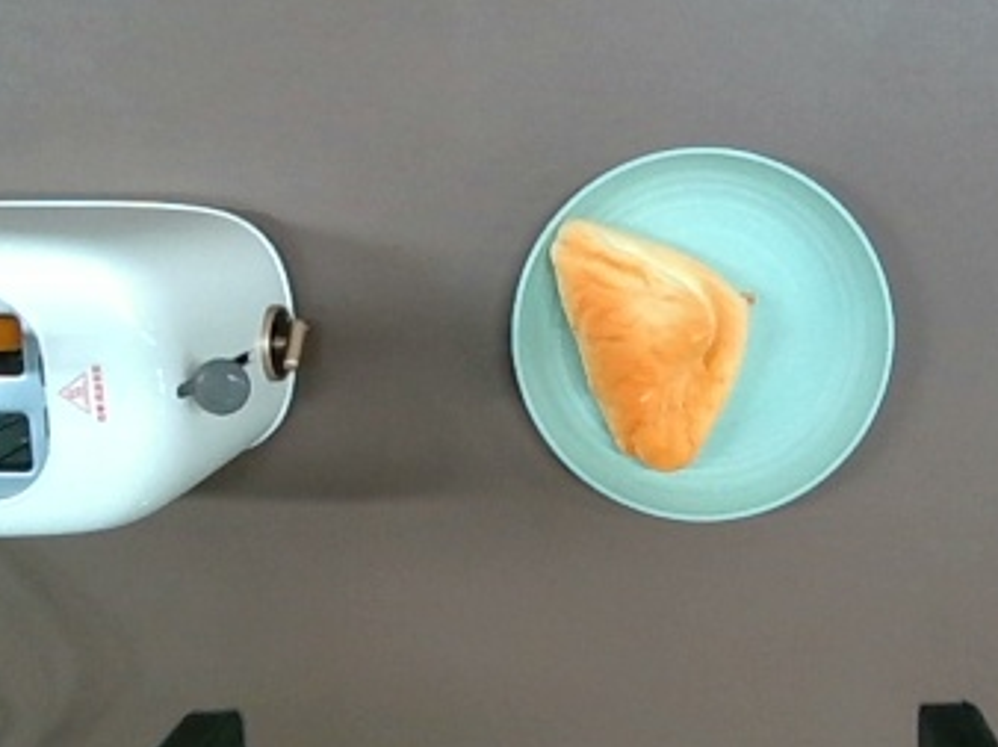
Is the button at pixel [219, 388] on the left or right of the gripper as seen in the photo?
Left.
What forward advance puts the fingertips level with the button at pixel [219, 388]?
About 12.9 in.
